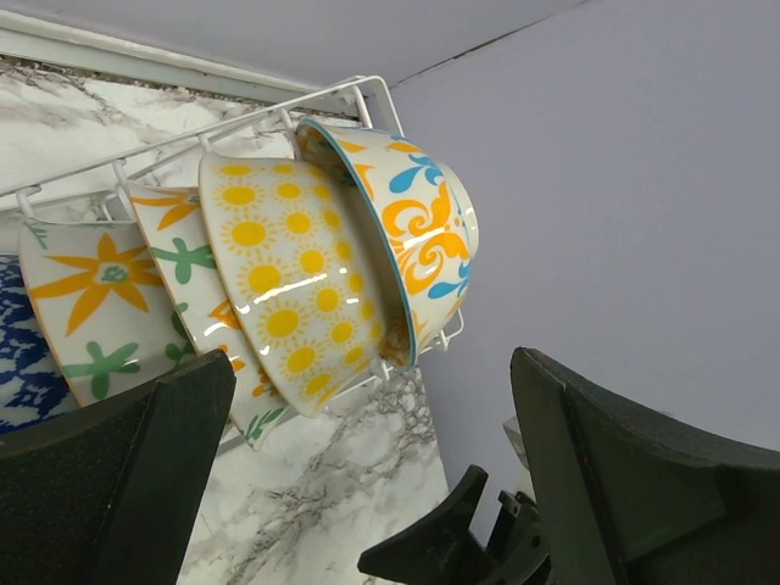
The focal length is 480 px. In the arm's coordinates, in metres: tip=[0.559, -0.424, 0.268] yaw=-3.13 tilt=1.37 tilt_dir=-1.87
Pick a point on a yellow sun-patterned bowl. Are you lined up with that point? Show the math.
Yellow sun-patterned bowl: pixel (301, 280)
Going straight down, the gripper lands at: (290, 369)
Gap right in the picture ≈ -0.008 m, after correcting for the viewing angle (in raw pixels, the point is right of the landing spot)
Gap up in the picture ≈ 0.028 m
Picture right, in the arm's axes = (cos(yaw), sin(yaw)) = (cos(-3.13), sin(-3.13)) = (-1.000, -0.012)
Picture up, in the arm's axes = (-sin(yaw), cos(yaw)) = (0.012, -1.000)
Move = gap right × picture right + gap up × picture up = -0.008 × (-1.000, -0.012) + 0.028 × (0.012, -1.000) = (0.008, -0.028) m
Goal = tip + move = (0.559, -0.424) + (0.008, -0.028) = (0.567, -0.452) m
Distance to move = √(0.008² + (-0.028)²) = 0.029 m
Lined up (within 0.02 m)? 0.029 ≥ 0.02, so no
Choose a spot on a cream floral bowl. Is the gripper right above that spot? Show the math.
Cream floral bowl: pixel (421, 206)
Going straight down, the gripper lands at: (290, 369)
Gap right in the picture ≈ 0.021 m
Gap up in the picture ≈ 0.061 m
Picture right, in the arm's axes = (cos(yaw), sin(yaw)) = (cos(-3.13), sin(-3.13)) = (-1.000, -0.012)
Picture up, in the arm's axes = (-sin(yaw), cos(yaw)) = (0.012, -1.000)
Move = gap right × picture right + gap up × picture up = 0.021 × (-1.000, -0.012) + 0.061 × (0.012, -1.000) = (-0.020, -0.061) m
Goal = tip + move = (0.559, -0.424) + (-0.020, -0.061) = (0.539, -0.485) m
Distance to move = √((-0.020)² + (-0.061)²) = 0.064 m
Lined up (within 0.02 m)? 0.064 ≥ 0.02, so no
